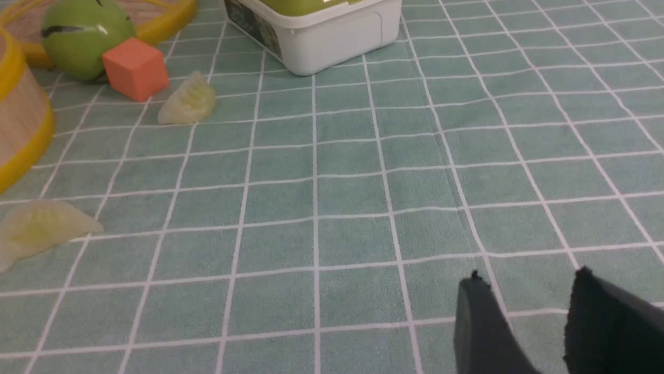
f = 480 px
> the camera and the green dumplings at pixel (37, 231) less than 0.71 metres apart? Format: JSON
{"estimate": true}
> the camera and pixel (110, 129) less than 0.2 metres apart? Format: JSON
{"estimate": false}
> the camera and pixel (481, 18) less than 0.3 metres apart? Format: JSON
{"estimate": false}
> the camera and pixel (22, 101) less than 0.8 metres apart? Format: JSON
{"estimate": true}
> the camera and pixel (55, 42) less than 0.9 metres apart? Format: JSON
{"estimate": true}
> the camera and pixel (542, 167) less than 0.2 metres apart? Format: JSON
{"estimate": false}
